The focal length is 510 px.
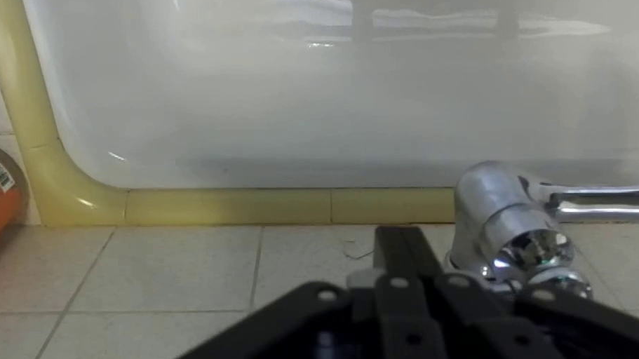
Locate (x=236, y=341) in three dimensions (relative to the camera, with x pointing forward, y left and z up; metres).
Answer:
(0.101, 0.017, -0.033)

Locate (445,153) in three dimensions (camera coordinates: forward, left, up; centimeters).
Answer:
(39.3, -9.5, 2.0)

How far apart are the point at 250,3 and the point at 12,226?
23.4cm

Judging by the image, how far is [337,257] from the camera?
1.121ft

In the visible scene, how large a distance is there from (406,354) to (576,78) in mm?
349

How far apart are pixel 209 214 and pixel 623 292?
0.900 ft

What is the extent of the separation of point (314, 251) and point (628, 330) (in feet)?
0.82

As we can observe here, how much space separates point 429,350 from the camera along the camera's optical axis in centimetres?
9.4

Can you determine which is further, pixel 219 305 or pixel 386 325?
pixel 219 305

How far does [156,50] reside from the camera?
1.170 feet

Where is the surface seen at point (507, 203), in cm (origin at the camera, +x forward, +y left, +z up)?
(20.7, -7.5, -1.0)

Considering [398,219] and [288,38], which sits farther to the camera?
[398,219]

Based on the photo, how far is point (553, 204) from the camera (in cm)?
21.0

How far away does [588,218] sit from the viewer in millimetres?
220

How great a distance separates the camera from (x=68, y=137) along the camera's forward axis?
0.36m

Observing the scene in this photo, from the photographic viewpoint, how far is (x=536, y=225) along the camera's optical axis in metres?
0.19

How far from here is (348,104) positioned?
379mm

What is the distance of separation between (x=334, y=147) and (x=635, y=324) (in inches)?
11.30

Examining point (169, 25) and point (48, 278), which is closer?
point (48, 278)

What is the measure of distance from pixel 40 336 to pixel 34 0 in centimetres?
20.7

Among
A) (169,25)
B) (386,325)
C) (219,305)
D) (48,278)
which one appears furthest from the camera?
(169,25)

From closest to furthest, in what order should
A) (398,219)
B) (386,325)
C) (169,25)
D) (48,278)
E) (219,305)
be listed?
(386,325), (219,305), (48,278), (169,25), (398,219)

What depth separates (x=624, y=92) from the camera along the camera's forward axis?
386 mm
